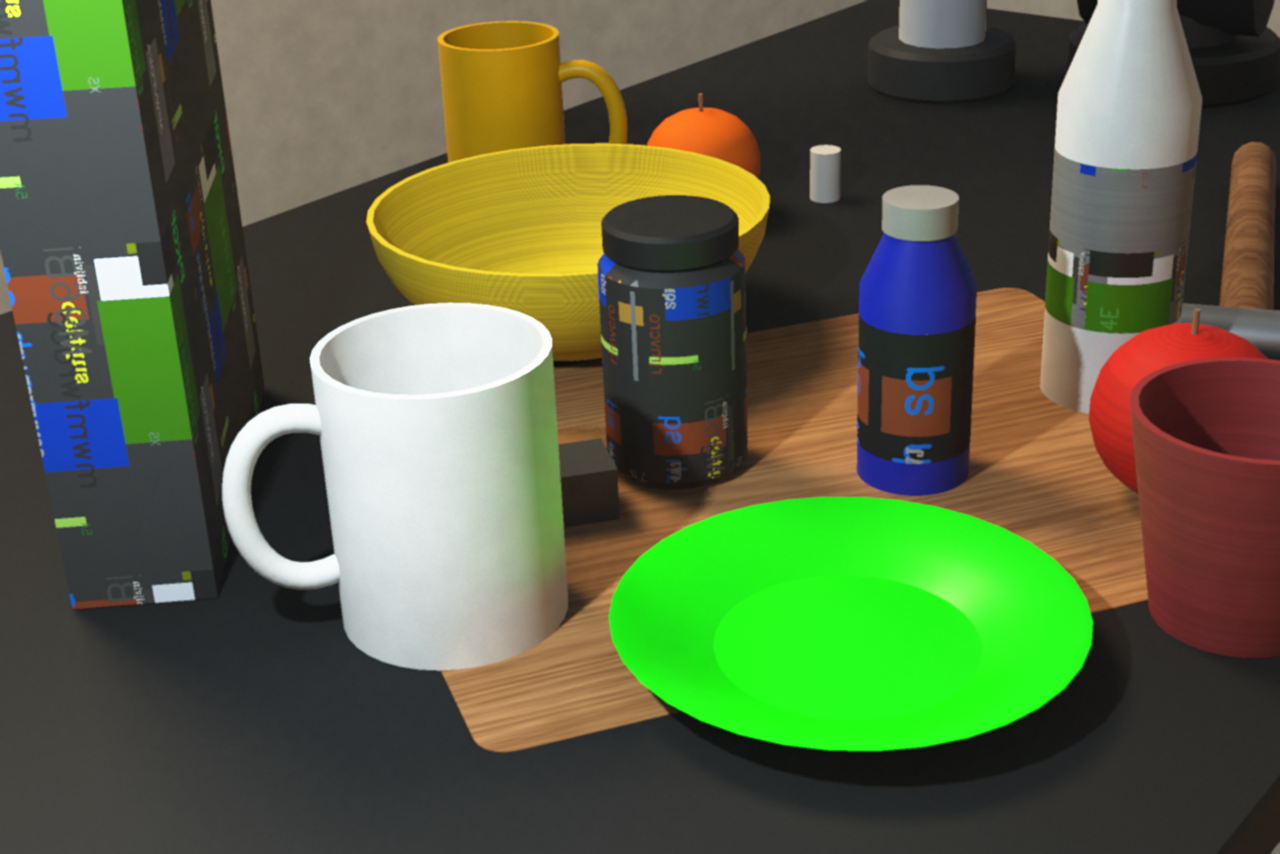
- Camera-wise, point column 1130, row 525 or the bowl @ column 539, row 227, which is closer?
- Point column 1130, row 525.
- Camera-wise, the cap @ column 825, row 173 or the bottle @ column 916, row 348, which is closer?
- The bottle.
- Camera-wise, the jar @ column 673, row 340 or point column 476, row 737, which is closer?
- Point column 476, row 737.
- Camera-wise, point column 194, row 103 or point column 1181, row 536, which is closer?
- Point column 1181, row 536.
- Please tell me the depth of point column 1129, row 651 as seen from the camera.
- Roughly 65.0 centimetres.
